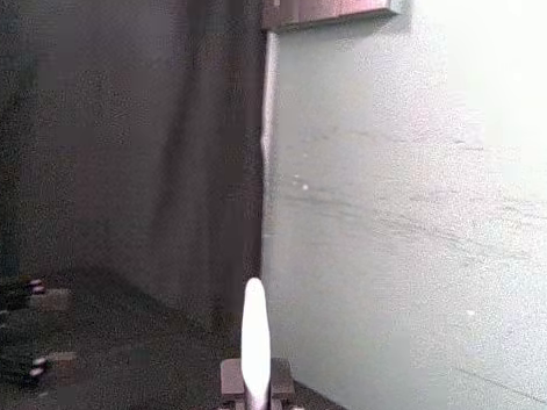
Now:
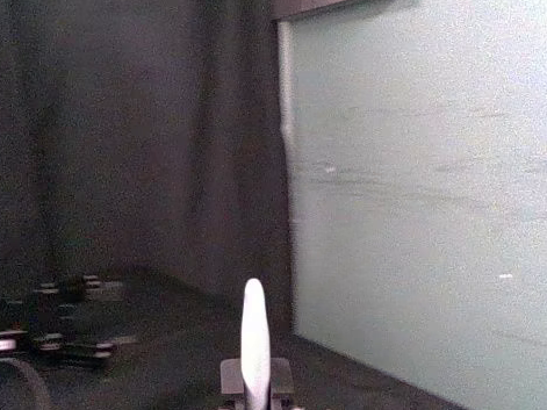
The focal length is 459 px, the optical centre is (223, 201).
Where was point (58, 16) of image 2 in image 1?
[36, 0]
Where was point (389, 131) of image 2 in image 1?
[368, 155]
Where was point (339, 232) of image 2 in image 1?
[309, 253]
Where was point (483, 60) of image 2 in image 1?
[468, 93]
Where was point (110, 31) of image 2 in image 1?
[91, 22]
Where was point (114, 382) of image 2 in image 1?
[51, 398]
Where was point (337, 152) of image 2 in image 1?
[313, 171]
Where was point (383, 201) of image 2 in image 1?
[356, 225]
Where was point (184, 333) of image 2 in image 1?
[135, 348]
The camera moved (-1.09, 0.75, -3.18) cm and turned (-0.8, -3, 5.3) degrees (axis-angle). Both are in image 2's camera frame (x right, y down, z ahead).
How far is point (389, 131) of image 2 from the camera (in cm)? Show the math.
Match in image 1: (368, 155)
Lens distortion: small
Corrected for the turn = (368, 155) rotated by (0.8, 3, -5.3) degrees = (390, 133)
Disparity in y = 133 − 131 = 2 px, too small to triangulate
Depth by eye ≈ 78.7 cm
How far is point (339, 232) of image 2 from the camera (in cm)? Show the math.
Match in image 1: (309, 253)
Lens distortion: small
Corrected for the turn = (309, 253) rotated by (0.8, 3, -5.3) degrees = (338, 238)
Disparity in y = 238 − 232 = 6 px, too small to triangulate
Depth by eye ≈ 89.9 cm
